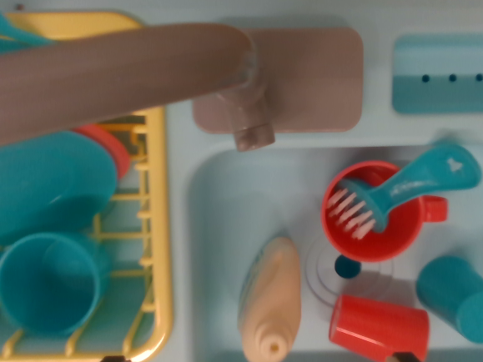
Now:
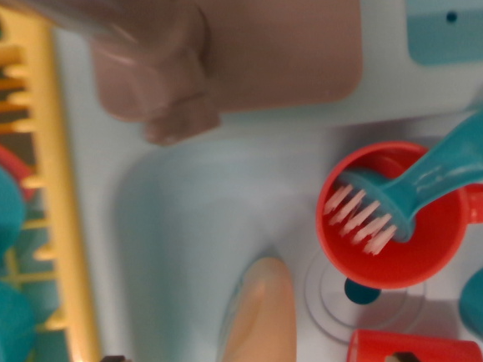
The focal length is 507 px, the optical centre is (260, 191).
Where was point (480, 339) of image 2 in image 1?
[429, 309]
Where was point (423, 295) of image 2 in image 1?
[391, 275]
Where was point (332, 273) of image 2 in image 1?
[326, 254]
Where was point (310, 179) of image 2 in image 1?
[317, 183]
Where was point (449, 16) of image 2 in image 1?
[423, 78]
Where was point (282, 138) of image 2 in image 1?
[300, 152]
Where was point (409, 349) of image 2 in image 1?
[378, 311]
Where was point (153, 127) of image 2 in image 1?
[241, 140]
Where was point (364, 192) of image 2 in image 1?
[355, 194]
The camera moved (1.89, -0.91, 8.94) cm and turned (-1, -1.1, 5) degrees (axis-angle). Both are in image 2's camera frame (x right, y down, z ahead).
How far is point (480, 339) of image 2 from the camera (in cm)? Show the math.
Same point in image 1: (429, 309)
Lens distortion: small
Corrected for the turn = (429, 309) rotated by (1, 1.1, -5) degrees = (449, 285)
Parallax in y = 285 - 339 = -54 px
Pixels from centre = 285 - 191 = 94 px
Depth = (focal length * move down - pixels from centre * move ahead) / parallax = (507 * (-0.91) - 94 * 8.94) / (-54) = (-461.37 - 840.36) / (-54) = -1301.73 / (-54) = 24.1 cm
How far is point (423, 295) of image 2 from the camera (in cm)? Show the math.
Same point in image 1: (391, 275)
Lens distortion: small
Corrected for the turn = (391, 275) rotated by (1, 1.1, -5) degrees = (408, 254)
Parallax in y = 254 - 295 = -41 px
Pixels from centre = 254 - 191 = 63 px
Depth = (focal length * move down - pixels from centre * move ahead) / parallax = (507 * (-0.91) - 63 * 8.94) / (-41) = (-461.37 - 563.22) / (-41) = -1024.59 / (-41) = 25.0 cm
